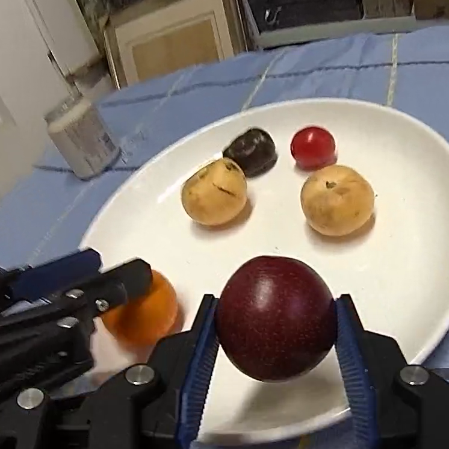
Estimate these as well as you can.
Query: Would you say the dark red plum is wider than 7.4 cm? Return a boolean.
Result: False
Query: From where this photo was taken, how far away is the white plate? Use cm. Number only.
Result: 18.1
